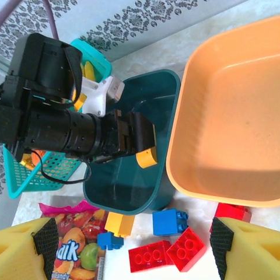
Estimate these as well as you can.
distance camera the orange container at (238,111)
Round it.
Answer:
35 centimeters
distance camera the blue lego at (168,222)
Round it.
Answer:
31 centimeters
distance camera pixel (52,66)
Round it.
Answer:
24 centimeters
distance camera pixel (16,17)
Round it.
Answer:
55 centimeters
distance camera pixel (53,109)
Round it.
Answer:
26 centimeters
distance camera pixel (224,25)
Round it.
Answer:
43 centimeters
